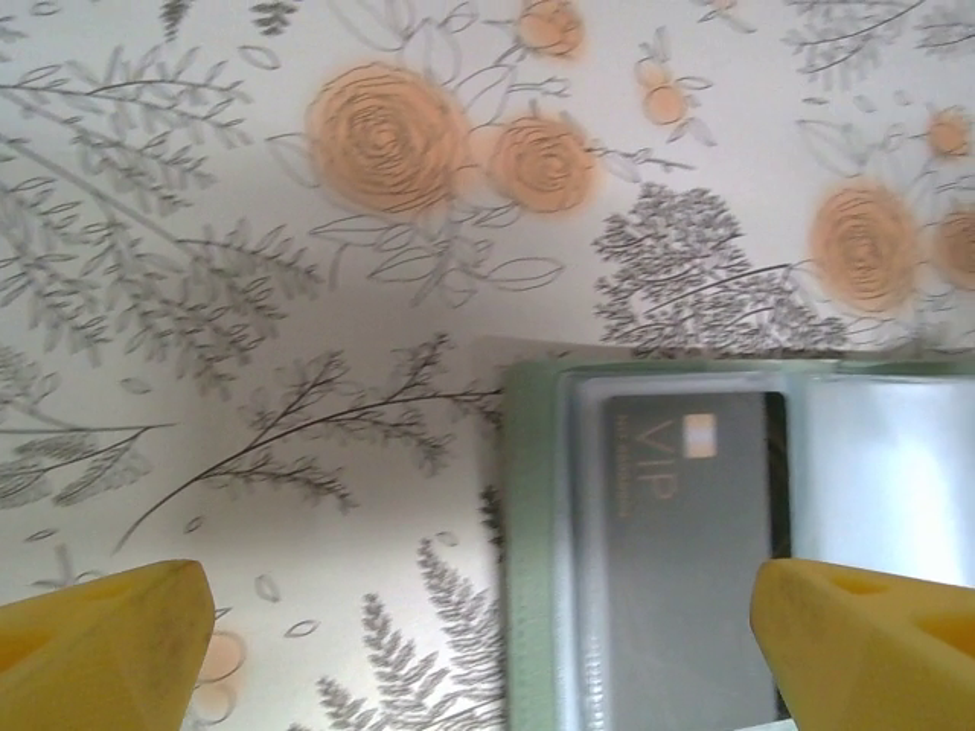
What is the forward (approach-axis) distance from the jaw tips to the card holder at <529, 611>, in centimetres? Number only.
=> 3.8
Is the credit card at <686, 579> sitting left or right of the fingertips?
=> right
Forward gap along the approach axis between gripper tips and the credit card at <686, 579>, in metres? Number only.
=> 0.042
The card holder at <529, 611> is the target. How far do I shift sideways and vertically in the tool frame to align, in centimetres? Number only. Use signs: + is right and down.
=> 0.7, 4.9
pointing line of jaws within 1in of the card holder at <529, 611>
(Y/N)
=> N
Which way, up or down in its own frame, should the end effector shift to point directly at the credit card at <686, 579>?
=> down
